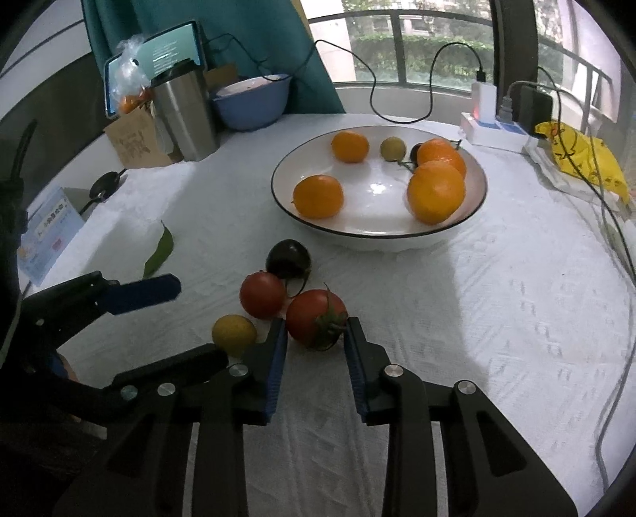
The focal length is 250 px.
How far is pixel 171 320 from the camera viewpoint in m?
0.154

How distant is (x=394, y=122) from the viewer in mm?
310

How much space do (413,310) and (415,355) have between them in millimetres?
26

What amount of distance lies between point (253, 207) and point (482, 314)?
203 millimetres

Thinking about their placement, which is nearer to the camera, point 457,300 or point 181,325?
point 457,300

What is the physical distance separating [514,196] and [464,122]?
164mm

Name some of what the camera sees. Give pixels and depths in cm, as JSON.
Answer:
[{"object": "white bowl", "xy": [475, 201], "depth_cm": 13.5}]

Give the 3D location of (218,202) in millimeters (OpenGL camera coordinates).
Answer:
(-101, 61, -240)

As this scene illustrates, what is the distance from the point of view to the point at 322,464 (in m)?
0.085

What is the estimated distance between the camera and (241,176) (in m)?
0.266

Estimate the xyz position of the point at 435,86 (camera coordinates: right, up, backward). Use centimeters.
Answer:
(84.3, 121.5, -123.7)

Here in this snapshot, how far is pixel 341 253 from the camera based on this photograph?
16.4 cm

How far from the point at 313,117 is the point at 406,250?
1.073 feet

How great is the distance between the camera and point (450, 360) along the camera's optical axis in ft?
0.341

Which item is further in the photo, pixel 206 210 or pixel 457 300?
pixel 206 210

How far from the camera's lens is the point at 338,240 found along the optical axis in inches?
5.72

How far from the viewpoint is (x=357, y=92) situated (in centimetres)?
148.1

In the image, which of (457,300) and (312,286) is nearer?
(457,300)
